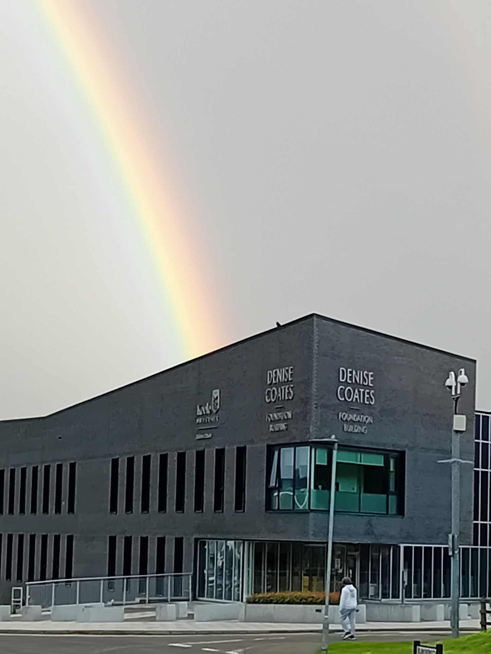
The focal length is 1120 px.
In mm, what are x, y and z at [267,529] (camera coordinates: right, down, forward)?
(959, 8789, 48500)

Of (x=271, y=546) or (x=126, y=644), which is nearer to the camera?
(x=126, y=644)

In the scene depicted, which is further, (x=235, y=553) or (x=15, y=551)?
(x=15, y=551)

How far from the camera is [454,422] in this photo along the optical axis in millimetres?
34031

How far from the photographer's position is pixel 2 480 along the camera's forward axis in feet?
252

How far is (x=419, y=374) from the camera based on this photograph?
167 feet

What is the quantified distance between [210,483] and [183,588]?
5248 mm

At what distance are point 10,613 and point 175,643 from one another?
2068cm

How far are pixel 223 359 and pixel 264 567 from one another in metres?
10.1

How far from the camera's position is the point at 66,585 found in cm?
4797

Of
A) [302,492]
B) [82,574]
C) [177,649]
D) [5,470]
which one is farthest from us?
[5,470]

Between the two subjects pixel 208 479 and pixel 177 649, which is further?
pixel 208 479

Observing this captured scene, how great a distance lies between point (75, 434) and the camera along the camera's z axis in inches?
2660

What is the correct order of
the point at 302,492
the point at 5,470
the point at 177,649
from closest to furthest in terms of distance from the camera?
the point at 177,649
the point at 302,492
the point at 5,470

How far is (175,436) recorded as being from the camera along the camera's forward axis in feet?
186

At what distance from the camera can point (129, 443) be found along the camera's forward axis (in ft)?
201

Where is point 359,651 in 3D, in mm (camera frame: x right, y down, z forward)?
(2851, 8111, 27922)

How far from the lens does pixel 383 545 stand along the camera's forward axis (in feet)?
161

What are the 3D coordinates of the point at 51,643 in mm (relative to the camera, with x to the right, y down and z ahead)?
(-5707, 9329, 32875)

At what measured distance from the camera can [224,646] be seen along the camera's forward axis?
102 feet

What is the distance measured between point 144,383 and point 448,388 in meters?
17.5

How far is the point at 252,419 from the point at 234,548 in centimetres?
593

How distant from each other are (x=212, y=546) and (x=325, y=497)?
842 centimetres
